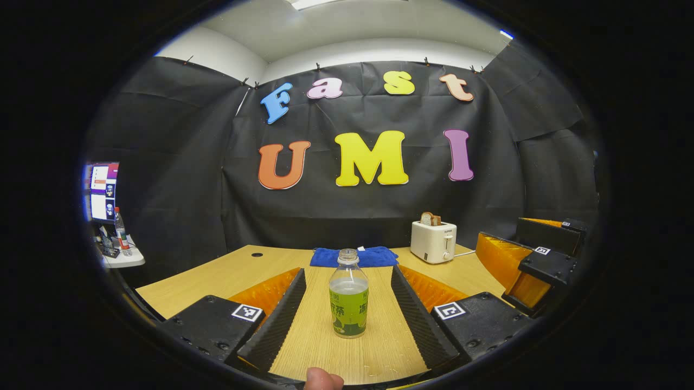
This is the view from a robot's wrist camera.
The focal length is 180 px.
Q1. Find the depth of the spot at pixel [459, 261].
A: 498mm
B: 192mm
C: 309mm
D: 803mm
A1. A: 498mm

Q2. Find the depth of the spot at pixel [443, 154].
A: 295mm
B: 455mm
C: 703mm
A2. C: 703mm

Q3. Find the depth of the spot at pixel [365, 309].
A: 120mm
B: 71mm
C: 205mm
A3. C: 205mm

Q4. Find the depth of the spot at pixel [245, 189].
A: 799mm
B: 524mm
A4. A: 799mm

Q5. Find the depth of the spot at pixel [221, 176].
A: 797mm
B: 1740mm
A5. A: 797mm

Q6. Find the depth of the spot at pixel [276, 204].
A: 782mm
B: 1127mm
C: 1623mm
A6. A: 782mm

Q7. please estimate depth for the spot at pixel [412, 89]
A: 758mm
B: 460mm
C: 1251mm
A7. A: 758mm

Q8. Determine the distance from the spot at pixel [221, 176] to the spot at pixel [412, 89].
A: 1238mm
B: 2156mm
A8. A: 1238mm

